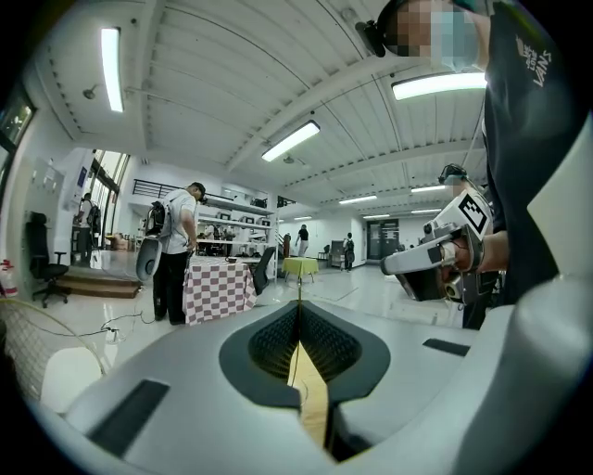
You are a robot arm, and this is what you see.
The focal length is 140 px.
**Question:** Any idea how far the checkered table @ [218, 287] is from the surface at [382, 201]?
**Answer:** 6.17 metres.

**Question:** How far off is the surface at [328, 277] from whoever took this picture?
**Answer:** 4.64 metres.

